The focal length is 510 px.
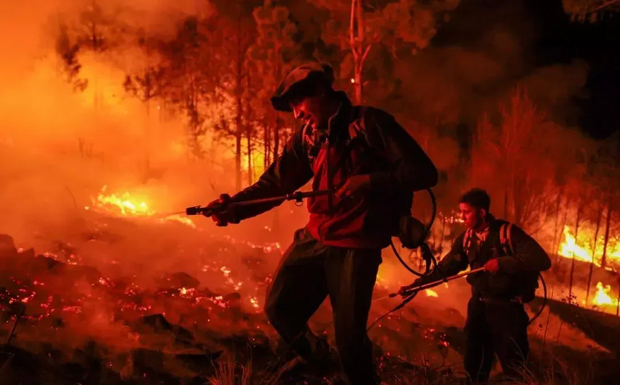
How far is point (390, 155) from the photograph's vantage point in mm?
2445

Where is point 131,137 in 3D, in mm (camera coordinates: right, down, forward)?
(-4905, -1515, 14047)

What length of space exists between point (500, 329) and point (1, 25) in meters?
9.78

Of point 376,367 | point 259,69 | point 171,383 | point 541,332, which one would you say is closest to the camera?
point 171,383

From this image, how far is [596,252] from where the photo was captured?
71.3ft

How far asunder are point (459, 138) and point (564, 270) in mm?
7424

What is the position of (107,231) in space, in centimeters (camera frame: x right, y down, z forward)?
(-350, 67, 888)

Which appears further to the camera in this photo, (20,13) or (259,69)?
(259,69)

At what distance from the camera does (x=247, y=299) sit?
765 centimetres

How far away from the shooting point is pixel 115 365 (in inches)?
137

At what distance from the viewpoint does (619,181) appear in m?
19.0

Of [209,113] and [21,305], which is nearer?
[21,305]

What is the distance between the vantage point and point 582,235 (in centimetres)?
2222

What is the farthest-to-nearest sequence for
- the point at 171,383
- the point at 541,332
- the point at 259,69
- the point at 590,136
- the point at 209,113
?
1. the point at 590,136
2. the point at 209,113
3. the point at 259,69
4. the point at 541,332
5. the point at 171,383

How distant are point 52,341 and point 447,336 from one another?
5.71 metres

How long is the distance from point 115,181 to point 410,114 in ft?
30.6

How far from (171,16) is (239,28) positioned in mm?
2277

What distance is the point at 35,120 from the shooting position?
10891 mm

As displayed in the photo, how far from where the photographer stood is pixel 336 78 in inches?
551

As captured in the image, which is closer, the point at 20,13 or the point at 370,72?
the point at 20,13

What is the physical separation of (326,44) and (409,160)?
1290 centimetres

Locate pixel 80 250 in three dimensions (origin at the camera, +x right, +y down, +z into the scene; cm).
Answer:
(-345, 86, 770)

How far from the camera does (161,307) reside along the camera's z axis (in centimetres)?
602
